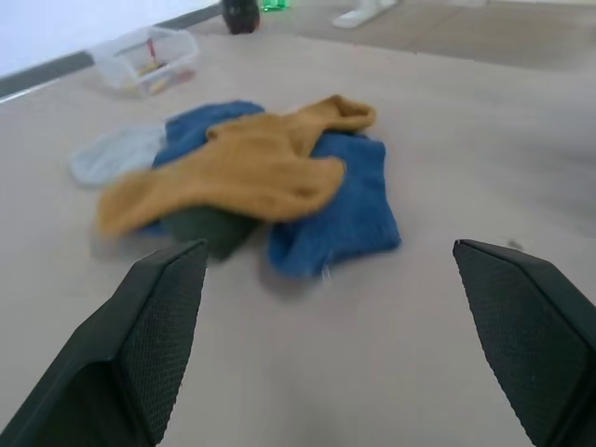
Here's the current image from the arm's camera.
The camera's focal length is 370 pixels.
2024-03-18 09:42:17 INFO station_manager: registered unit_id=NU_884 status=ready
- Of the two, the point seen at (241, 178) and the spot at (539, 318), which one is farther back?
- The point seen at (241, 178).
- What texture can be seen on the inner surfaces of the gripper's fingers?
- They have fine ridges running across them.
- The point seen at (241, 178) to the spot at (281, 286), how far in millimetres?
- Approximately 75 millimetres.
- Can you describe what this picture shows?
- A gripper with two dark fingers is over a pale table where a loose pile of mustard, blue, dark green and whitish fabric items lies, with a clear plastic container behind it.
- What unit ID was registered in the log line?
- The registered unit ID was NU_884.
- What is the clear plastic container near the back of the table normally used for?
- Holding small items
